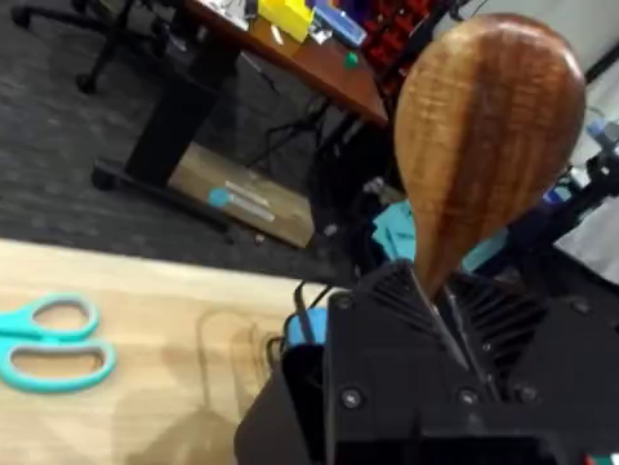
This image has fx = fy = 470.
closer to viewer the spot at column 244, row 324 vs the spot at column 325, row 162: The spot at column 244, row 324
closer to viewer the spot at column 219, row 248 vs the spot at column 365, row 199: The spot at column 219, row 248
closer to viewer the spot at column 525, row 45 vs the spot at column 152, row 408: The spot at column 525, row 45
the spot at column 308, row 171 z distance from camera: 2.74 meters
